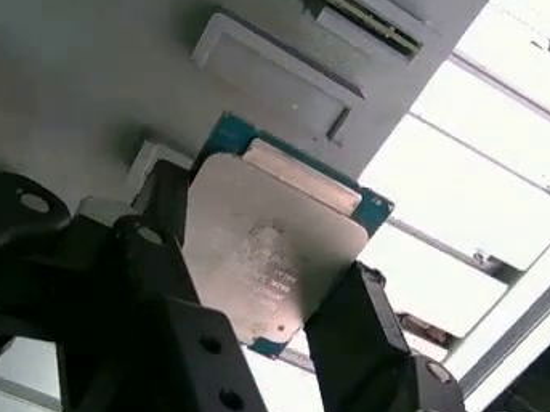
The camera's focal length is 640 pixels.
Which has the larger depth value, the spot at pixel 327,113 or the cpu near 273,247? The spot at pixel 327,113, it's more distant.
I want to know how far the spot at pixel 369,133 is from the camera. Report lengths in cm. The camera is 23.2cm from the spot at pixel 369,133.
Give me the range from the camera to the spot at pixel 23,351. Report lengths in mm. 273mm, roughly.
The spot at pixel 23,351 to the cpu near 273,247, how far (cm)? 17.9cm
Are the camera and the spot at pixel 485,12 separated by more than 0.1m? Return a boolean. True
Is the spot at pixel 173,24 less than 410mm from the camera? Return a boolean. True
